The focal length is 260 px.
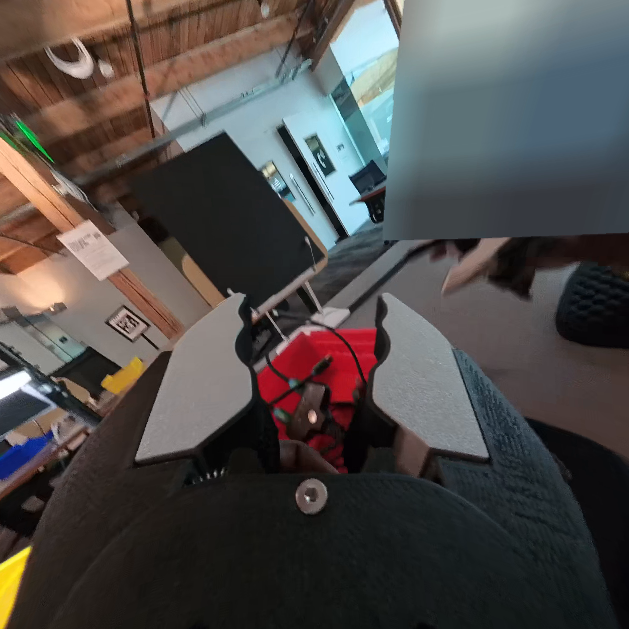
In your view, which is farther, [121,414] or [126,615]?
[121,414]

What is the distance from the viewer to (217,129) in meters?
4.365

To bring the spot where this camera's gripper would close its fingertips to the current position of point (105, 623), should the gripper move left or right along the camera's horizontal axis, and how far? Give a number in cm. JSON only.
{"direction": "left", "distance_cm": 2.8}

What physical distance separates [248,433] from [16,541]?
4158 millimetres

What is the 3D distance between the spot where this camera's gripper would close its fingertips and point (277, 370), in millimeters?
359

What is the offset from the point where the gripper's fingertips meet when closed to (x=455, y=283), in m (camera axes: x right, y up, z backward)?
(0.140, 0.021, -0.117)

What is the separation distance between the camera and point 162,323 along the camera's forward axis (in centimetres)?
259.3

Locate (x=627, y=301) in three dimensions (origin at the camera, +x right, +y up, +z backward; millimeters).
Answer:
(363, 15, -306)

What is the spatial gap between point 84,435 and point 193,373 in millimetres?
2133

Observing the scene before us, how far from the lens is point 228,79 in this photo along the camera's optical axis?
436.5 cm

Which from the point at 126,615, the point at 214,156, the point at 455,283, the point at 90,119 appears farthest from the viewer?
the point at 90,119

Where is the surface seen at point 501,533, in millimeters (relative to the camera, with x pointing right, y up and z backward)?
(32, -37, -45)

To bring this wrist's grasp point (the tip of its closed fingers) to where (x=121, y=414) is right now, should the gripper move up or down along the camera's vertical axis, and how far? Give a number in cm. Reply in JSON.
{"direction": "down", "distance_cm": 3.6}

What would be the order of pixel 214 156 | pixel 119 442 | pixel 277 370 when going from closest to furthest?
pixel 119 442
pixel 277 370
pixel 214 156

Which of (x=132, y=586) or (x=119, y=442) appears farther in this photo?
(x=119, y=442)

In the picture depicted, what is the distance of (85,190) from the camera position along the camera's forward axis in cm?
490.3

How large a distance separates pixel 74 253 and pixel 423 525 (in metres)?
3.035

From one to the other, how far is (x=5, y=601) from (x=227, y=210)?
0.812 metres

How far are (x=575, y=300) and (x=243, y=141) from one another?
214.17 inches

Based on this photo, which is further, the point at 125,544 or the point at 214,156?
the point at 214,156

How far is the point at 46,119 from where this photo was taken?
3023mm

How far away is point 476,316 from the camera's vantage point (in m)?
0.455

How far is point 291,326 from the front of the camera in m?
2.626

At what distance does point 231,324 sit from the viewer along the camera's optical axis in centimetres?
10.2

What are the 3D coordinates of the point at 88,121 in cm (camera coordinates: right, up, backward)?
(-273.5, 233.4, -319.5)

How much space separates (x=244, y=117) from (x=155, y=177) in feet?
16.516

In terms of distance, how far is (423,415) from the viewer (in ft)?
0.224
